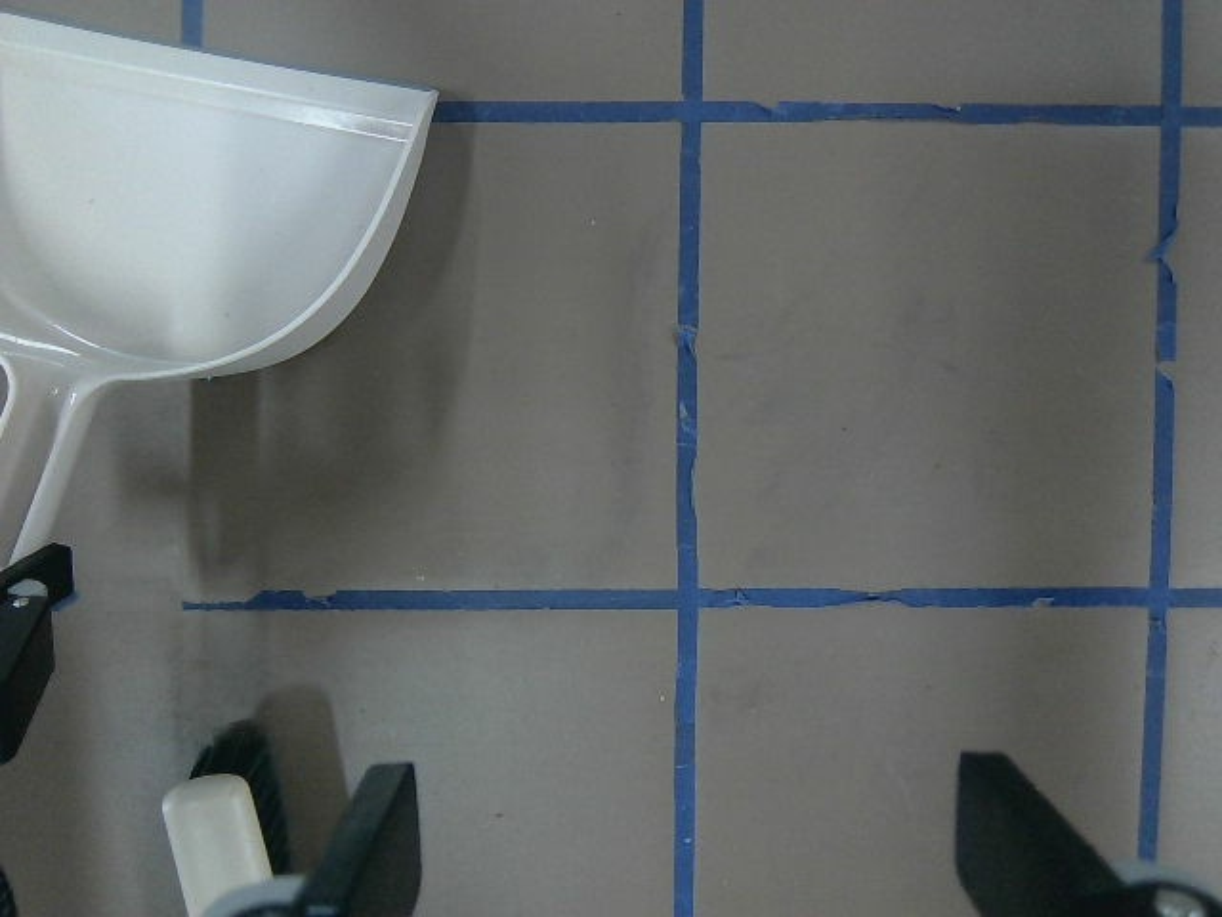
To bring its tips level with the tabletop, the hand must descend 280 mm.
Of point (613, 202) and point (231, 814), point (231, 814) is higher.
